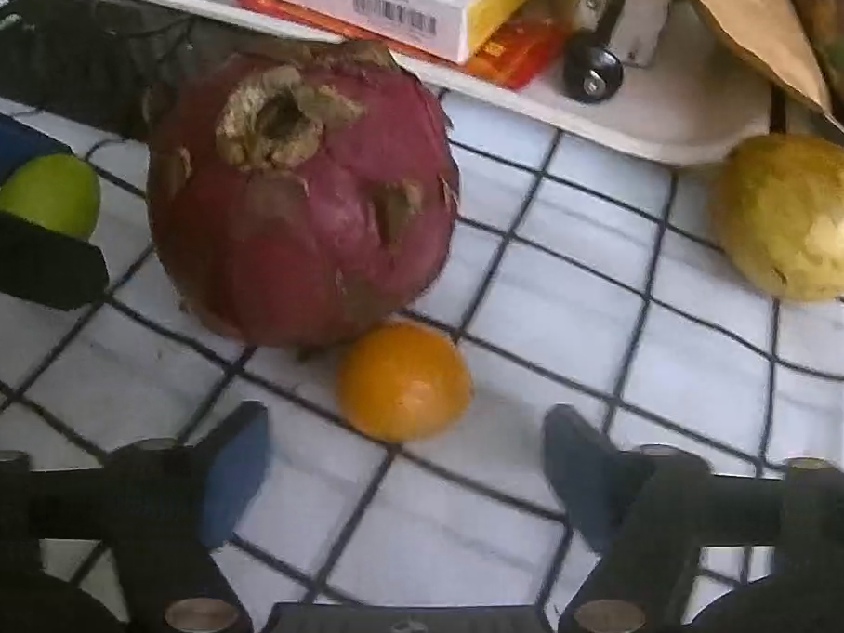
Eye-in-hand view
To slide the green fruit at x=55, y=189 away from the small orange at x=405, y=381, which way should I push it, left or right, from the camera's view?
left

Suppose the image is mirrored across its horizontal midline. Is the green fruit at x=55, y=189 then right or left of centre?
left

To close the gap between the small orange at x=405, y=381 and the yellow fruit at x=800, y=217 by moving only the small orange at x=405, y=381, which way should the arm slide it in the image, right or left?
right

If you read the image row by row starting at the top edge, which of the yellow fruit at x=800, y=217 or the small orange at x=405, y=381 comes up first?
the yellow fruit

Would a gripper entering from the right border of the photo reach the yellow fruit at x=800, y=217 sooner than one entering from the left border?
yes

